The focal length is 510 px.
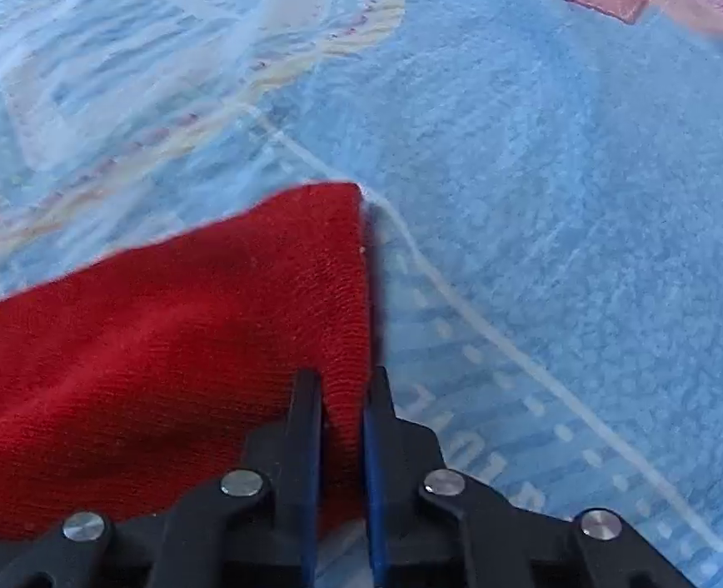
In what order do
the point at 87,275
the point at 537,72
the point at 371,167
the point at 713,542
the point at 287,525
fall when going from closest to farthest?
the point at 287,525 < the point at 713,542 < the point at 87,275 < the point at 371,167 < the point at 537,72

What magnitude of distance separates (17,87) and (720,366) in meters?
0.366

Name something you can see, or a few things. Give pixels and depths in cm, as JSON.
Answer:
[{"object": "blue patterned blanket", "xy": [579, 174], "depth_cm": 17.7}]

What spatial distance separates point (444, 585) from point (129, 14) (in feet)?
1.116

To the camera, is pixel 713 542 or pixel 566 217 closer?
pixel 713 542

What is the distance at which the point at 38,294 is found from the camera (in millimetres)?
152

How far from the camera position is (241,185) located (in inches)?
7.14

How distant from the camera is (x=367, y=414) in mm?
103

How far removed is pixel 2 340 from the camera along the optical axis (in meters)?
0.142

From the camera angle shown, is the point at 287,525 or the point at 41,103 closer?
the point at 287,525

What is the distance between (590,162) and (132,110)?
0.663 ft

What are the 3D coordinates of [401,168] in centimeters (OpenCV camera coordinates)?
(1.5, -4.5, 18.2)

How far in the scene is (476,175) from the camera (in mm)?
178

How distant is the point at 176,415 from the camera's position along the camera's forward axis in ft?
0.378

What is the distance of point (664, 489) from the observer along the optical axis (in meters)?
0.117

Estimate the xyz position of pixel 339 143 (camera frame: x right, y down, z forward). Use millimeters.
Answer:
(-8, -57, 190)

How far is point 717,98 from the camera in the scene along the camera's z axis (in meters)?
0.199

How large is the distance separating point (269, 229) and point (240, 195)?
0.033 m
